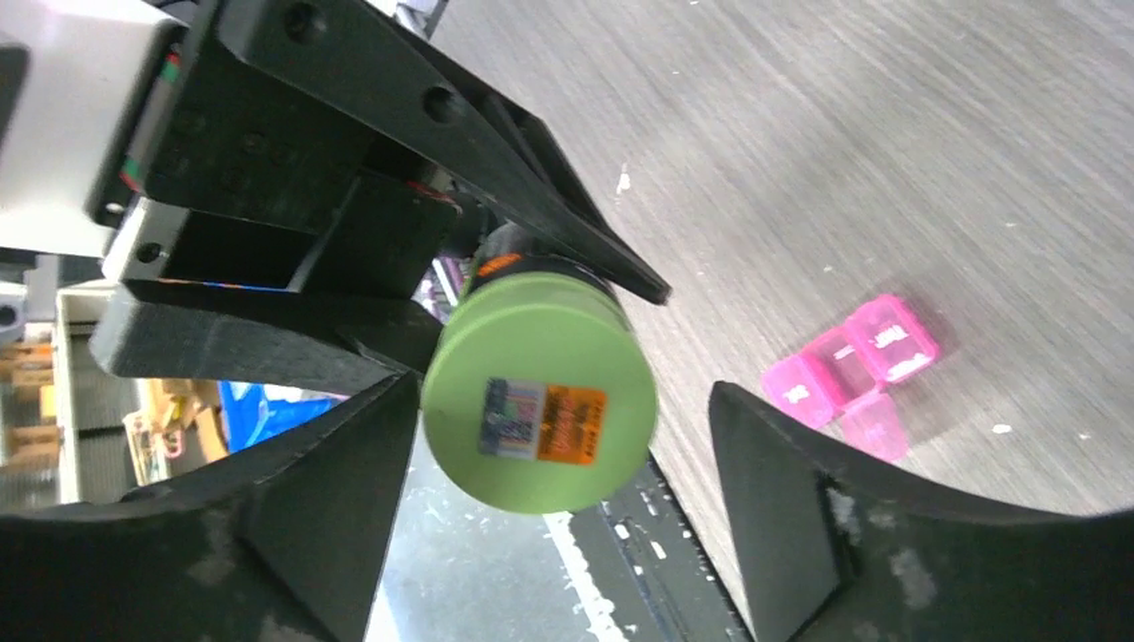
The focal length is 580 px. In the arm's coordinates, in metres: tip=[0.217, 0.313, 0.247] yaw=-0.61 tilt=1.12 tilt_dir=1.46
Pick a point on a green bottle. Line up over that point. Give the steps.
Green bottle: at (540, 388)
Going straight down, the gripper lands at: (558, 388)
Gap right in the picture ≈ 0.018 m, after correcting for the viewing angle (in raw pixels, the point is left of the landing spot)
Gap up in the picture ≈ 0.003 m
Picture right, in the arm's axes = (cos(yaw), sin(yaw)) = (cos(-0.61), sin(-0.61)) = (0.820, -0.573)
Picture up, in the arm's axes = (-sin(yaw), cos(yaw)) = (0.573, 0.820)
Move = gap right × picture right + gap up × picture up = 0.018 × (0.820, -0.573) + 0.003 × (0.573, 0.820) = (0.016, -0.008) m
New position = tip + move = (0.217, 0.313) + (0.016, -0.008) = (0.233, 0.305) m
Length of the move = √(0.016² + (-0.008)²) = 0.018 m
Lined up already (within 0.02 m)? 0.018 < 0.02, so yes
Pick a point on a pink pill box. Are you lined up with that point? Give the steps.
Pink pill box: at (824, 384)
Going straight down, the gripper lands at: (558, 388)
Gap right in the picture ≈ -0.015 m, after correcting for the viewing angle (in raw pixels, the point is right of the landing spot)
Gap up in the picture ≈ -0.010 m
Picture right, in the arm's axes = (cos(yaw), sin(yaw)) = (cos(-0.61), sin(-0.61)) = (0.820, -0.573)
Picture up, in the arm's axes = (-sin(yaw), cos(yaw)) = (0.573, 0.820)
Move = gap right × picture right + gap up × picture up = -0.015 × (0.820, -0.573) + (-0.010) × (0.573, 0.820) = (-0.018, 0.000) m
New position = tip + move = (0.217, 0.313) + (-0.018, 0.000) = (0.199, 0.313) m
Length of the move = √((-0.018)² + 0.000²) = 0.018 m
Lined up (within 0.02 m)? 0.018 < 0.02, so yes
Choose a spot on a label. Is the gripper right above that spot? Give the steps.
Label: at (540, 427)
Going straight down, the gripper lands at: (558, 388)
Gap right in the picture ≈ 0.015 m, after correcting for the viewing angle (in raw pixels, the point is left of the landing spot)
Gap up in the picture ≈ -0.006 m
Picture right, in the arm's axes = (cos(yaw), sin(yaw)) = (cos(-0.61), sin(-0.61)) = (0.820, -0.573)
Picture up, in the arm's axes = (-sin(yaw), cos(yaw)) = (0.573, 0.820)
Move = gap right × picture right + gap up × picture up = 0.015 × (0.820, -0.573) + (-0.006) × (0.573, 0.820) = (0.009, -0.014) m
New position = tip + move = (0.217, 0.313) + (0.009, -0.014) = (0.226, 0.299) m
Length of the move = √(0.009² + (-0.014)²) = 0.017 m
Lined up (within 0.02 m)? 0.017 < 0.02, so yes
